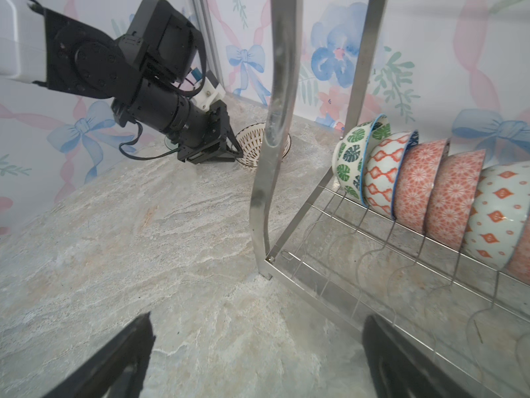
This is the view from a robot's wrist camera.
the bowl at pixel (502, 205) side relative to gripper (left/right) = Right
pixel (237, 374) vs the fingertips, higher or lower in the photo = Lower
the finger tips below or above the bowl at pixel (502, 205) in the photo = Below
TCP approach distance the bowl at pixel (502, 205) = 5.2 inches
